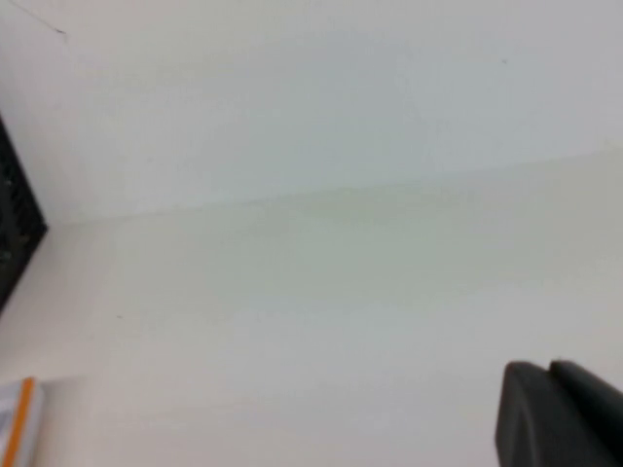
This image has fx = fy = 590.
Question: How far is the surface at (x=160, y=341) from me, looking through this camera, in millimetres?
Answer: It's about 462 millimetres away.

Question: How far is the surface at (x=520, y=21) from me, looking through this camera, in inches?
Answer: The camera is 21.6 inches from the surface at (x=520, y=21).

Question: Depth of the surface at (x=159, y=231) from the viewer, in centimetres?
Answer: It's roughly 59.3 centimetres from the lens.

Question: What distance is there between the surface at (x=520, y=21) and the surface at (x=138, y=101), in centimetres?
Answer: Somewhere around 36.8 centimetres.

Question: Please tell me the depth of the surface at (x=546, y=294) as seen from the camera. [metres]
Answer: Roughly 0.455 metres from the viewpoint.

